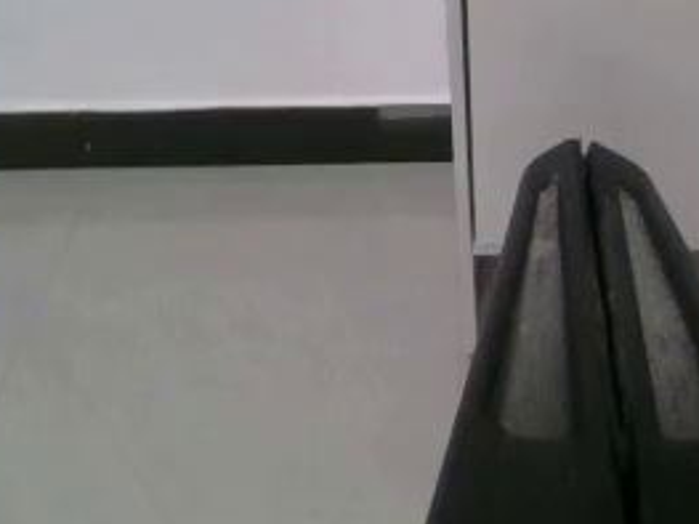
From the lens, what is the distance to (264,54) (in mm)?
896

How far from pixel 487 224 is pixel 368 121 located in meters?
0.316

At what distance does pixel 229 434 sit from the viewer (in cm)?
78.1

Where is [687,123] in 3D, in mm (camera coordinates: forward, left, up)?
(573, -235, 97)

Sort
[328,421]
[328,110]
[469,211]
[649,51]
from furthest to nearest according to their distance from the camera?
[328,110], [328,421], [469,211], [649,51]

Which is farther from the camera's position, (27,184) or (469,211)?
(27,184)

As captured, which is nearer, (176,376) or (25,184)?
(176,376)

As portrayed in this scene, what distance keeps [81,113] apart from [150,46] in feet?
0.379

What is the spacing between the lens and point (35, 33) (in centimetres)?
90.7

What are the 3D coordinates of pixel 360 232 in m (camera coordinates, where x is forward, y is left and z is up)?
(0.910, -0.012, 0.031)

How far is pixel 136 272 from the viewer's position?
2.984 ft

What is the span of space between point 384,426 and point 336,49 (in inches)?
14.95

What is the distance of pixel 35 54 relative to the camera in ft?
3.036

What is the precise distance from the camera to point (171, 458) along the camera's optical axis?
2.539ft

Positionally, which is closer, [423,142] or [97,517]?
[97,517]

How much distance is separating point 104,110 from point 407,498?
52.6 centimetres

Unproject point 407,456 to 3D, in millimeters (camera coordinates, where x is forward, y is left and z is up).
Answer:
(744, -51, -164)

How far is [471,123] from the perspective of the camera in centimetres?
58.2

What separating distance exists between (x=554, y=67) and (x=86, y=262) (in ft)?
1.836

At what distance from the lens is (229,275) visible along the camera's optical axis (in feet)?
2.937

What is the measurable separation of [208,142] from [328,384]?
321 millimetres

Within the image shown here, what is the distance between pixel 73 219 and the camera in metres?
0.967

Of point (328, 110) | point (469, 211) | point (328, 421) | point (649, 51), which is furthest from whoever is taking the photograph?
point (328, 110)
